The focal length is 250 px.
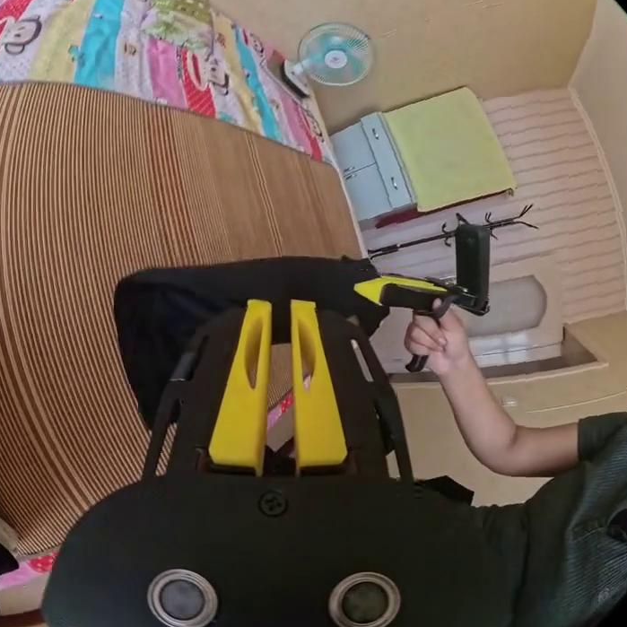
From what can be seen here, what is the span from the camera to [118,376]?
317mm

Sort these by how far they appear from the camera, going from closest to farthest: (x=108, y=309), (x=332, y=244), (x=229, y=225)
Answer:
(x=108, y=309)
(x=229, y=225)
(x=332, y=244)

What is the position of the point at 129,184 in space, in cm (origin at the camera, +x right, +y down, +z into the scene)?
(-34.0, -24.2, 35.3)

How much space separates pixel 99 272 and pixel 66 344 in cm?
12.7

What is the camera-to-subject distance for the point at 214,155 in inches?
21.20

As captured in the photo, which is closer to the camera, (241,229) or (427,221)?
(241,229)

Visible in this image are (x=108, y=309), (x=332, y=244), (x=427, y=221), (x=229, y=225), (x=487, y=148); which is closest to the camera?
(x=108, y=309)

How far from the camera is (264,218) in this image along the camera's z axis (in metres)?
0.665

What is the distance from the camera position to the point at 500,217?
72.53 inches

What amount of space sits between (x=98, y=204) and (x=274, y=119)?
30.36 inches

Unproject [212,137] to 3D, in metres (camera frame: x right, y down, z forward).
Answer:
(-0.259, -0.465, 0.533)

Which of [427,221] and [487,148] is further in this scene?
[427,221]

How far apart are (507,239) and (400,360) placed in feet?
5.442

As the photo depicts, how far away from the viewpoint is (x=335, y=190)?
1079mm

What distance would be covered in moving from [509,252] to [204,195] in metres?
2.524

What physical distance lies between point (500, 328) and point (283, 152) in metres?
2.525

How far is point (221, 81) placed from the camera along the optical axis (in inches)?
22.52

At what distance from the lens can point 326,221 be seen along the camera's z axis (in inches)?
38.03

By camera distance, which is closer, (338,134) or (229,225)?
(229,225)

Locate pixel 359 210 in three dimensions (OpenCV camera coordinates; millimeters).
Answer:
(405, -875, 2046)

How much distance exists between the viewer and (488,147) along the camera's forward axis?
1536mm

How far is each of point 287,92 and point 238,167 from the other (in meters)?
0.710

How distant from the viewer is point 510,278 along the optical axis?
1.981 meters
